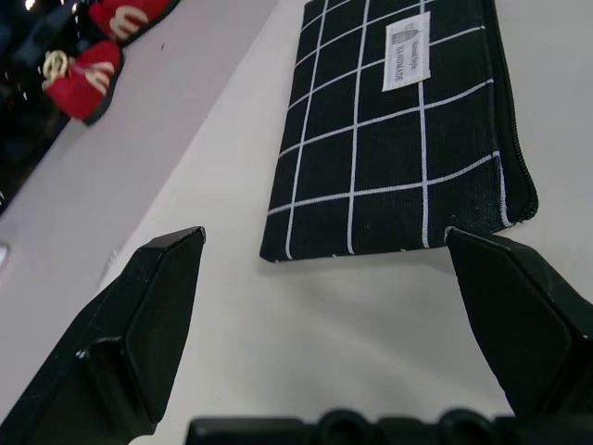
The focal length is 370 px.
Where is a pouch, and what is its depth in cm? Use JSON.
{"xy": [389, 139], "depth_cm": 18.6}
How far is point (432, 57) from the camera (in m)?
0.193
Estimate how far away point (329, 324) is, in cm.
16.9
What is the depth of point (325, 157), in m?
0.206
